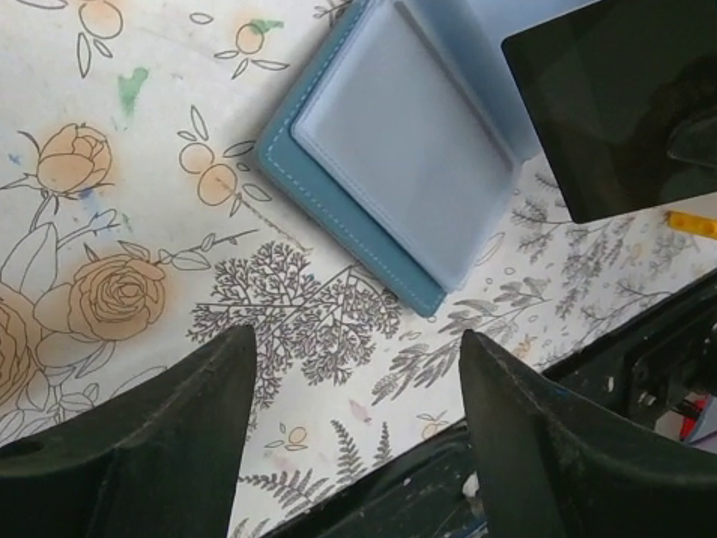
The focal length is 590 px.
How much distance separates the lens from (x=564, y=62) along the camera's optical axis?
166 millimetres

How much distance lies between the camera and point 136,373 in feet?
0.580

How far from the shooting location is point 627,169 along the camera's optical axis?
0.632 feet

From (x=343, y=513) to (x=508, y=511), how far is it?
175 mm

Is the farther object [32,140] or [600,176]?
[600,176]

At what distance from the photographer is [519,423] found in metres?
0.094

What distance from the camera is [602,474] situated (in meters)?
0.063

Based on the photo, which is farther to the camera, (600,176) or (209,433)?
(600,176)

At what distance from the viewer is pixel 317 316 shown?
0.211 m

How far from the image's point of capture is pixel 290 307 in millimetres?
203

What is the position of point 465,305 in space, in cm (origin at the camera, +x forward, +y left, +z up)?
(25.7, -4.6, -1.6)

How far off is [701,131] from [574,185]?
0.042 m

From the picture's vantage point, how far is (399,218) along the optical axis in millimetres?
197

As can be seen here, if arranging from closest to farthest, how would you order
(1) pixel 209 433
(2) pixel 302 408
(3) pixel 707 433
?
(1) pixel 209 433 < (2) pixel 302 408 < (3) pixel 707 433

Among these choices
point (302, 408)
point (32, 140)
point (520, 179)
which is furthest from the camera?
point (520, 179)

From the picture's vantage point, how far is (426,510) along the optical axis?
11.64 inches

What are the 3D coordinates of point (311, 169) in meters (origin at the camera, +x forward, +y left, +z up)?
(0.175, 0.014, 0.030)

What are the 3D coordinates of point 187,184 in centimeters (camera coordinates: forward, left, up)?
(16.8, 4.9, 2.4)

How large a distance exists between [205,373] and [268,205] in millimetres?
86

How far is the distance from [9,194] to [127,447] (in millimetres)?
97

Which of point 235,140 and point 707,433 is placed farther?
point 707,433

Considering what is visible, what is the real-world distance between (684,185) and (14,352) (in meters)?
0.210

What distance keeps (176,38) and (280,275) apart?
78mm
